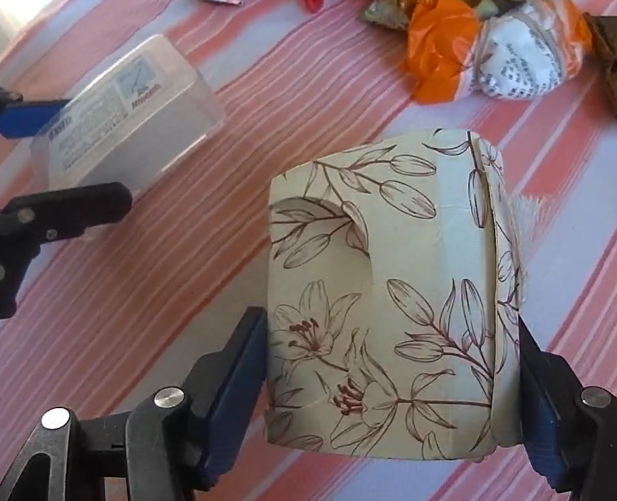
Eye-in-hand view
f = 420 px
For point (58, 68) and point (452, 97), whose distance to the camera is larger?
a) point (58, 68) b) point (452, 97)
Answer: a
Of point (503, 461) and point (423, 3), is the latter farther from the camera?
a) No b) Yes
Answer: b
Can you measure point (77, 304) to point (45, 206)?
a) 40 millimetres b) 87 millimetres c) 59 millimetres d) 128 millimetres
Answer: c
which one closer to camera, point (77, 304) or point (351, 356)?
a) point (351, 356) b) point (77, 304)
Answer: a
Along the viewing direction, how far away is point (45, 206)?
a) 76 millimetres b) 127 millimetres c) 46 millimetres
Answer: b
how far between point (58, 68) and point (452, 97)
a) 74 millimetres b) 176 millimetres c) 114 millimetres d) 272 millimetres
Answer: d
